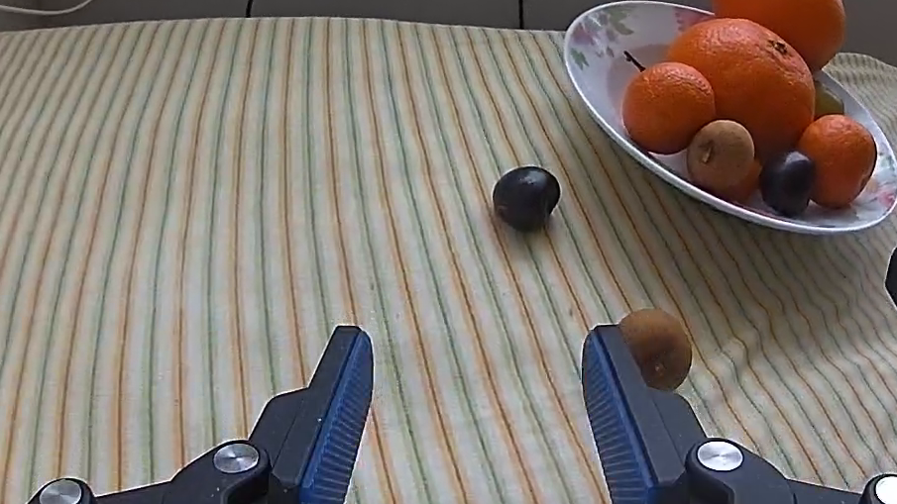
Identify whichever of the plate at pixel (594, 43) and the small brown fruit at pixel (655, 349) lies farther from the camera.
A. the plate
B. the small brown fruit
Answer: A
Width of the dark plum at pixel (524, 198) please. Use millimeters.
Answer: 23 millimeters
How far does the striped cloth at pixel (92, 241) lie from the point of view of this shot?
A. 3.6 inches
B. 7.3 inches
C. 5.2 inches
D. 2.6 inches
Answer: B
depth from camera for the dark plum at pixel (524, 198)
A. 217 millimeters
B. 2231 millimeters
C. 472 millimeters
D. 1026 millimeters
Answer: A
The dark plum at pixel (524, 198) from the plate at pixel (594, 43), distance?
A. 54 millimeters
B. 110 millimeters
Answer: B
